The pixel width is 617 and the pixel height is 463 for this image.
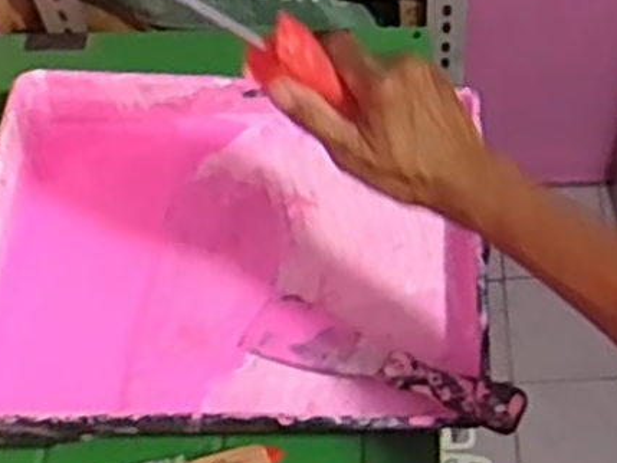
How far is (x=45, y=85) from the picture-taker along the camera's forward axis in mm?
800

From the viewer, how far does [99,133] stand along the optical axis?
2.697 ft

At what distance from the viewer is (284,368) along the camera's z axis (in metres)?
0.70

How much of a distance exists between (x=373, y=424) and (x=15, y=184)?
32.7 centimetres

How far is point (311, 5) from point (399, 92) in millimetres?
406

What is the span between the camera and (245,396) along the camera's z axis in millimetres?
699

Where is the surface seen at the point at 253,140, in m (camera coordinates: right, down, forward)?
(-0.042, -0.073, 0.808)

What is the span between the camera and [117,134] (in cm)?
82.1

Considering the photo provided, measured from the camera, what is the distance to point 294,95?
542 millimetres

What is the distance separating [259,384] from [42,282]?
0.556 feet

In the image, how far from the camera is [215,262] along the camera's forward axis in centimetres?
75.2

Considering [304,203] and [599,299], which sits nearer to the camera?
[599,299]

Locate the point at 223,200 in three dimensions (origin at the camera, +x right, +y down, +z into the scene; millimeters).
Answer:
(-63, -24, 782)

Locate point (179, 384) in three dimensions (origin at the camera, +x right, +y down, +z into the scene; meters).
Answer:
(-0.085, 0.102, 0.708)

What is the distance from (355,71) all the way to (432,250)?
0.23 m

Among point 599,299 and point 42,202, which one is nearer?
point 599,299

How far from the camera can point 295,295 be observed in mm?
738

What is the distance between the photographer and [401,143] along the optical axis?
543 mm

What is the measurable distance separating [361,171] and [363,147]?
0.01m

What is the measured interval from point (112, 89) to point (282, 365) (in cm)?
26.4
